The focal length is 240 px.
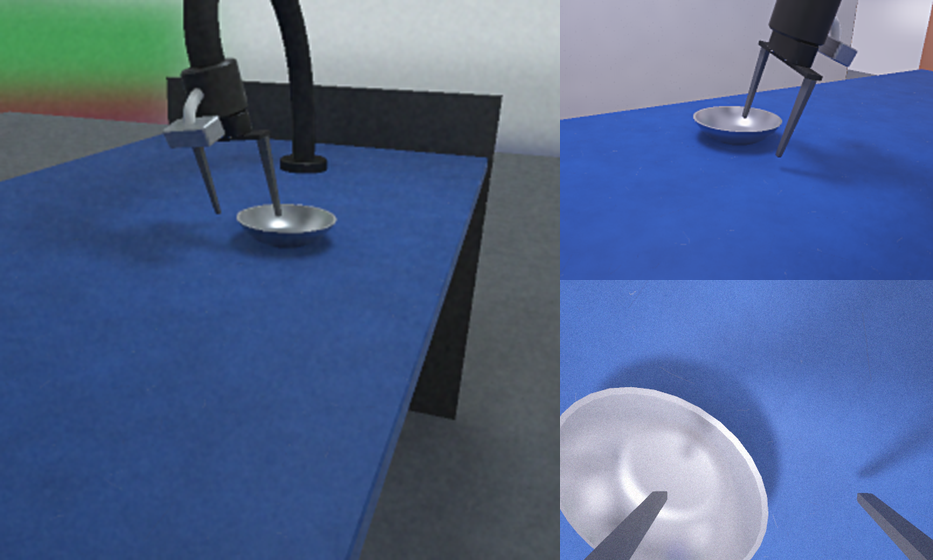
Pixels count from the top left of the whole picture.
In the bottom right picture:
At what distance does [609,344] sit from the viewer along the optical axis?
0.133 m

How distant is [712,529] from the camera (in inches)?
6.09

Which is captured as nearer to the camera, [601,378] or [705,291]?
[705,291]

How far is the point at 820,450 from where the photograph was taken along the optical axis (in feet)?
0.443

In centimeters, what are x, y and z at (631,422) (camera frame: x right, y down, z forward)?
(-6.7, 0.1, 13.9)

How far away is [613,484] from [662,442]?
0.048 metres

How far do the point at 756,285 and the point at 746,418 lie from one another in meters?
0.067

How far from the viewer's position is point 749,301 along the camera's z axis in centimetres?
11.4

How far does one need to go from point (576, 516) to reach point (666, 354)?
0.373 ft

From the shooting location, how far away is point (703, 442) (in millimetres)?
141

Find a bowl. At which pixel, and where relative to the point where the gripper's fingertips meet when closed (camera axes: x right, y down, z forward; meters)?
(660, 455), offset (-0.063, -0.017, 0.026)

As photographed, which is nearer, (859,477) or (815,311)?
(815,311)

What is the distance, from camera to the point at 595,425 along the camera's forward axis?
132mm

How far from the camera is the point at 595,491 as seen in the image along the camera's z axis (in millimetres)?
152

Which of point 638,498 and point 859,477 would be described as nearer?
point 859,477

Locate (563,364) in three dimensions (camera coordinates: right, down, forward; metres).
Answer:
(-0.110, -0.033, 0.142)

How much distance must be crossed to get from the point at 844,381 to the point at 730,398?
2.37 inches

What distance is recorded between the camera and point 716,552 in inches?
5.82
